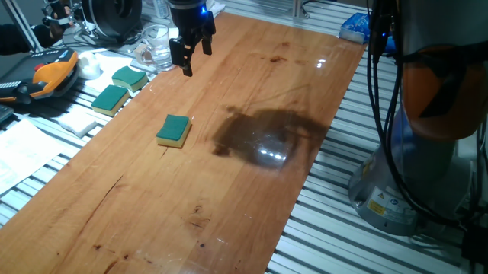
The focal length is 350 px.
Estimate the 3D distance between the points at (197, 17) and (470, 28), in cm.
48.0
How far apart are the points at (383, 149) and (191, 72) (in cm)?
44.4
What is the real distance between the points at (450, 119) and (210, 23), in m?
0.546
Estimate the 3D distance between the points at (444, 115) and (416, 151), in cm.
18.4
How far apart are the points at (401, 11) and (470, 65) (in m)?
0.115
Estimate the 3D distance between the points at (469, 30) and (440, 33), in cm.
3.2
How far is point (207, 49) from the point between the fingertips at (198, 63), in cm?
4.5
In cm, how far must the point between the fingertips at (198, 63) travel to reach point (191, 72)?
5.0
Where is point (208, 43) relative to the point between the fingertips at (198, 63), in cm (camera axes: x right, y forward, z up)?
2.4, -0.2, 4.9
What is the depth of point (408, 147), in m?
0.658
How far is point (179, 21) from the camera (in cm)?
71.9
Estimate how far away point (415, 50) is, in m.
0.480
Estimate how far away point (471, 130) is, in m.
0.483
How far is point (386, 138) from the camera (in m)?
0.689
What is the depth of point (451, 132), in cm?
49.1
